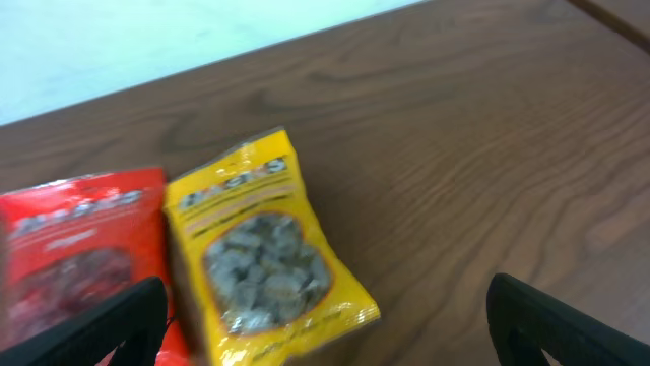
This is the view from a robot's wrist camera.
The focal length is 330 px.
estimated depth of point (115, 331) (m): 0.08
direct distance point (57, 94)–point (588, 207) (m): 0.53
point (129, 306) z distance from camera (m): 0.08
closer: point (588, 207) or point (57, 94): point (588, 207)
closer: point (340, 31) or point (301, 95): point (301, 95)
